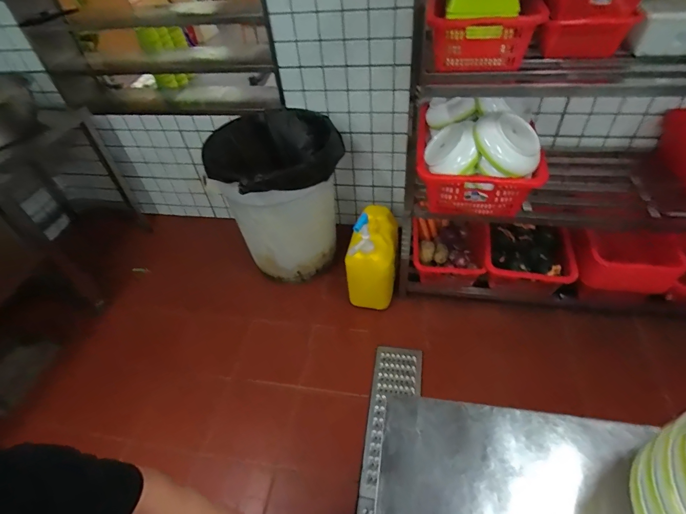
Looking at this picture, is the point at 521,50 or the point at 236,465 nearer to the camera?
the point at 521,50

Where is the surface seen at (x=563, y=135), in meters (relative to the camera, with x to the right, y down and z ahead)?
(0.960, -0.526, 1.645)

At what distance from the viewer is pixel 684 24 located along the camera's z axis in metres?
1.028

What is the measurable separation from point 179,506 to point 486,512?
1.480 ft

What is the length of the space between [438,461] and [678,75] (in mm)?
1273

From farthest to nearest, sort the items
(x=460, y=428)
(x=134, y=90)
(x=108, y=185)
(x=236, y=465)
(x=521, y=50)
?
(x=108, y=185)
(x=134, y=90)
(x=236, y=465)
(x=521, y=50)
(x=460, y=428)

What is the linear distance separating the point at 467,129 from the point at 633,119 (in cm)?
85.5

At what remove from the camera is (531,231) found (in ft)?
5.967

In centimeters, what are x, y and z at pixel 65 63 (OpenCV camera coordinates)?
(-119.0, -82.8, 162.3)

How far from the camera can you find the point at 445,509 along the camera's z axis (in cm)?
59.6

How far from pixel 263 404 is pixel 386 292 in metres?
0.694

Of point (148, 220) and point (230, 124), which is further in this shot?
point (148, 220)

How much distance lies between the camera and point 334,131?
4.690ft

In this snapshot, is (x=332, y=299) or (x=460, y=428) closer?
(x=460, y=428)

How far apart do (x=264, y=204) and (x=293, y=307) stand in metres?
0.574

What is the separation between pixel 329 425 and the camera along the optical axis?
4.762 ft

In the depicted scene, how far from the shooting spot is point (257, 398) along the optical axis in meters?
1.580

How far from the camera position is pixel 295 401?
5.063 feet

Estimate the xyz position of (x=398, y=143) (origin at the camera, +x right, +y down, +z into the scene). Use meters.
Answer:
(0.257, -0.525, 1.753)

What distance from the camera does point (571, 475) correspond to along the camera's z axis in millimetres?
631

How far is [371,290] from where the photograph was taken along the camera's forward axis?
164.9 centimetres

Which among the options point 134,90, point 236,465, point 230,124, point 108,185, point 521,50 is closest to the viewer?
point 521,50

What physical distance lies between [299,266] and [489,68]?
1.095m
